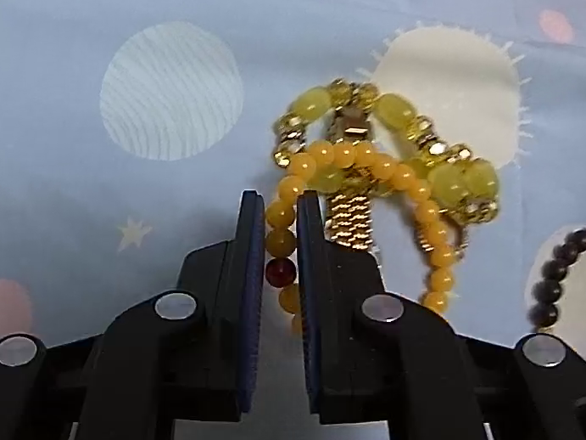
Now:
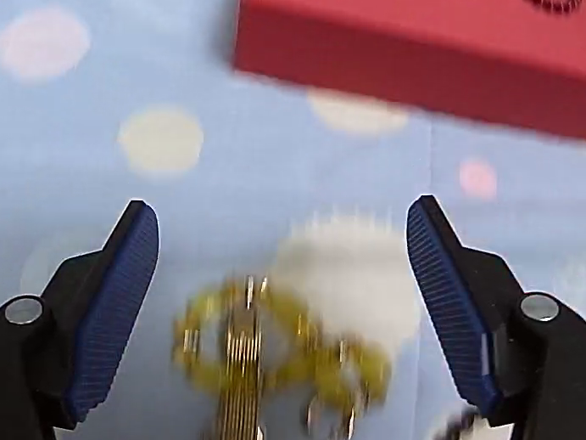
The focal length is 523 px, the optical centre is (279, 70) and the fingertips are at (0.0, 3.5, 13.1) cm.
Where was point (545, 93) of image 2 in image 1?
out of view
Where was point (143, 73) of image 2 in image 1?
out of view
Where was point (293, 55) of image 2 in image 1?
out of view
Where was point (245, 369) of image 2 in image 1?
[355, 169]
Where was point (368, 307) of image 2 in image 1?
[472, 123]
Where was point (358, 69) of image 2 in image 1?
out of view
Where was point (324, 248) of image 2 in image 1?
[424, 61]
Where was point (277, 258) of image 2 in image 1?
[379, 66]
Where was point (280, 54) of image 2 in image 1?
out of view
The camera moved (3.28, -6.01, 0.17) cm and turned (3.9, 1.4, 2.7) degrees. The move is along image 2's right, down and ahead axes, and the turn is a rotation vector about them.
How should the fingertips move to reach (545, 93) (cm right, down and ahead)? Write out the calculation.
Same point in image 1: out of view, so can't triangulate
Estimated depth ≈ 21.1 cm
Right of the camera ≈ 11.9 cm
Down from the camera ≈ 1.0 cm
Offset = (right, down, depth) - fingertips = (11.9, 1.0, 21.1) - (0.0, 3.5, 13.1) = (11.9, -2.5, 8.0) cm
Between the fingers? no
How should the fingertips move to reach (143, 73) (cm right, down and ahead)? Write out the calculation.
Same point in image 1: out of view, so can't triangulate
Estimated depth ≈ 23.0 cm
Right of the camera = (x - centre x) × depth / focal length = (143 - 279) × 23.0 / 523 = -6.0 cm
Down from the camera = (y - centre y) × depth / focal length = (73 - 70) × 23.0 / 523 = 0.1 cm
Offset = (right, down, depth) - fingertips = (-6.0, 0.1, 23.0) - (0.0, 3.5, 13.1) = (-6.0, -3.4, 9.9) cm
Between the fingers? no
